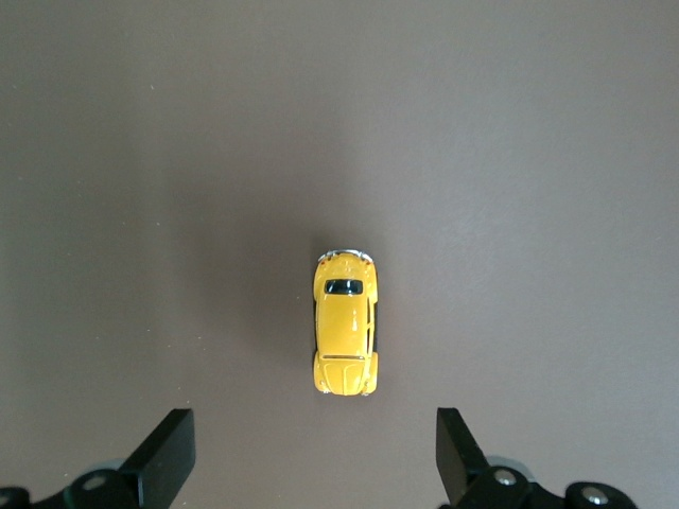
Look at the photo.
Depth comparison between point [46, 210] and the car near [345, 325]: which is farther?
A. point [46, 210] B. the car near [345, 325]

A

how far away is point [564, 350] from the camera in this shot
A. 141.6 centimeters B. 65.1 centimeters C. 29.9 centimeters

C

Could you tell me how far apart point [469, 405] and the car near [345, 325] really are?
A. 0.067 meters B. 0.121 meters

B

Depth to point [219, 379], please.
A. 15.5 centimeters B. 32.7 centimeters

B

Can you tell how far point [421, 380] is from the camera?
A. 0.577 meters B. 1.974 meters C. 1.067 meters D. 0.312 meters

D

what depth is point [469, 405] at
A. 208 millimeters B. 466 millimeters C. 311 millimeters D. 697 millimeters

C

